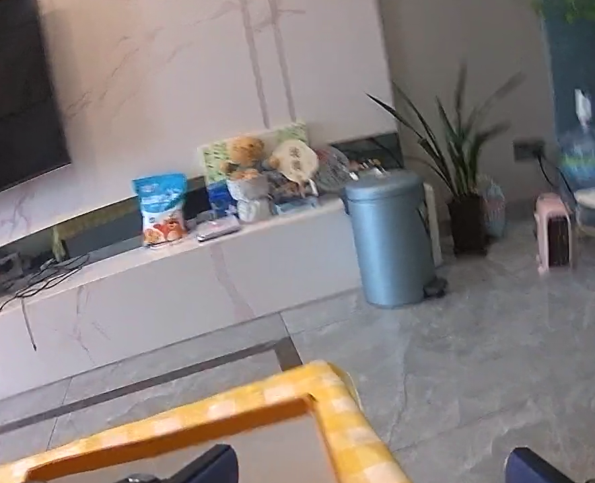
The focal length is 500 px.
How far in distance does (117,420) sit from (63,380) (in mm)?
441

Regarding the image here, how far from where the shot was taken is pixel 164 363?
60.66 inches

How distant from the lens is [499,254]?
174.9 centimetres

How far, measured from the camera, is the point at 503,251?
5.829 ft

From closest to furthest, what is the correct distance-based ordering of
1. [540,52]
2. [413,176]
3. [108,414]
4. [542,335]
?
[542,335] → [108,414] → [413,176] → [540,52]

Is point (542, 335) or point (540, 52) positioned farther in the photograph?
point (540, 52)

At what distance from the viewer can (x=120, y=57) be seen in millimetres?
1641

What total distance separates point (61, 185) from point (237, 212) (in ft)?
2.18

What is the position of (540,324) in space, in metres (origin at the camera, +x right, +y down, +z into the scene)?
(0.655, 0.211, 1.244)

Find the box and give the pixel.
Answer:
[180, 455]

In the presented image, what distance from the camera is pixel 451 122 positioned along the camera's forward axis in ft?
6.30

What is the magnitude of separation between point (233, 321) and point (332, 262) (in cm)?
38.4

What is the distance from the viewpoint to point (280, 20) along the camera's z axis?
171.5 centimetres

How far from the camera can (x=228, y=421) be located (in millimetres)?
301

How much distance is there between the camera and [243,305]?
166.9cm

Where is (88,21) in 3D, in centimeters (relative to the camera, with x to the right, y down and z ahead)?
(-76.0, -80.7, 158.3)

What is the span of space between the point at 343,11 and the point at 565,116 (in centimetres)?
107.5

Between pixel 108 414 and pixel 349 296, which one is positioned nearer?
pixel 108 414
